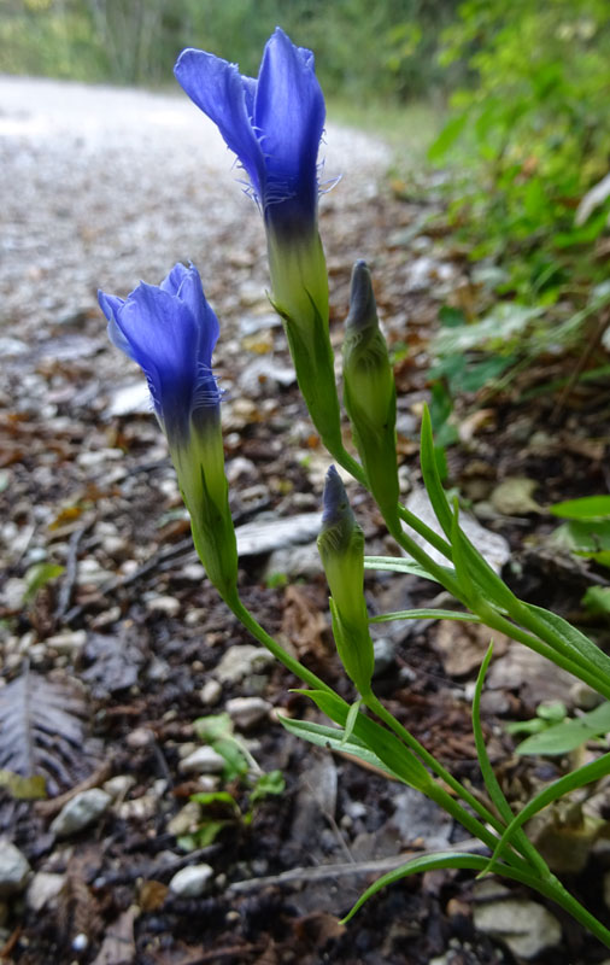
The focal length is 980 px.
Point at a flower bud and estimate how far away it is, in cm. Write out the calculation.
Pixel: (370, 391)
Endpoints: (356, 263), (387, 516)
Span in pixels = √((387 - 356)² + (516 - 263)²) = 255 px
Actual span ≈ 3.1 cm
Depth = focal length × actual span / span in pixels = 980 × 3.1 / 255 = 11.9 cm
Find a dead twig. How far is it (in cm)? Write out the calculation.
Pixel: (342, 869)
Endpoints: (227, 890), (480, 844)
Span in pixels = √((480 - 227)² + (890 - 844)²) = 257 px
Actual span ≈ 4.4 cm
Depth = focal length × actual span / span in pixels = 980 × 4.4 / 257 = 16.8 cm
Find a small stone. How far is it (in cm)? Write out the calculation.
Pixel: (518, 925)
Endpoints: (474, 911), (561, 939)
Span in pixels = √((561 - 474)² + (939 - 911)²) = 91 px
Actual span ≈ 1.4 cm
Depth = focal length × actual span / span in pixels = 980 × 1.4 / 91 = 15.1 cm
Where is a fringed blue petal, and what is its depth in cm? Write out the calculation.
Pixel: (288, 122)
Endpoints: (279, 28), (303, 209)
Span in pixels = √((303 - 279)² + (209 - 28)²) = 183 px
Actual span ≈ 2.2 cm
Depth = focal length × actual span / span in pixels = 980 × 2.2 / 183 = 11.8 cm
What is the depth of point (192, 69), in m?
0.113
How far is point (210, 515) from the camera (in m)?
0.130
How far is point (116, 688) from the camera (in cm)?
21.2
